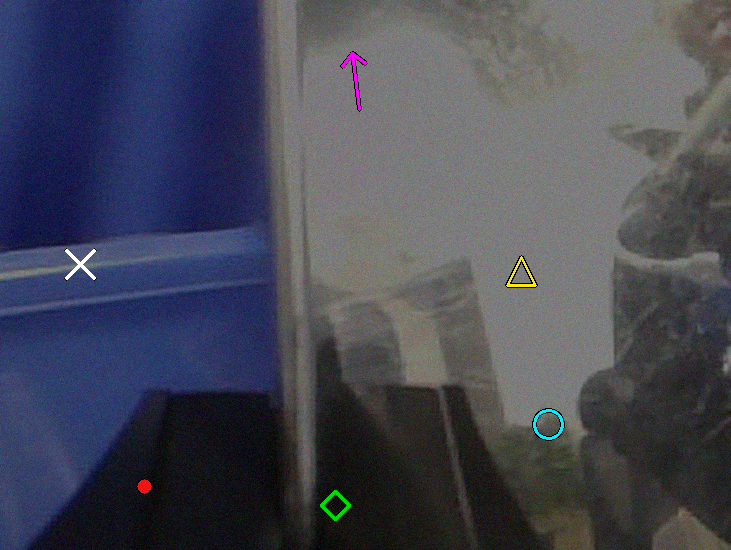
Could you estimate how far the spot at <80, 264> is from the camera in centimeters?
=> 39.4 centimeters
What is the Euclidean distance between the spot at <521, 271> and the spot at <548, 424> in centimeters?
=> 2.6 centimeters
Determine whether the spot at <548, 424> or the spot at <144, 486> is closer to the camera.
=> the spot at <144, 486>
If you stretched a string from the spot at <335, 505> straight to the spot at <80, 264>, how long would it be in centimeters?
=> 31.1 centimeters
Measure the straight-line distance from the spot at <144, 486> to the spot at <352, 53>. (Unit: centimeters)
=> 7.0 centimeters
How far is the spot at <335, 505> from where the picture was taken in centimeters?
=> 9.8 centimeters
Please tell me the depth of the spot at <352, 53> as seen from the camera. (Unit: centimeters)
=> 14.9 centimeters
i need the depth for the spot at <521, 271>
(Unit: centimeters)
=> 16.9 centimeters
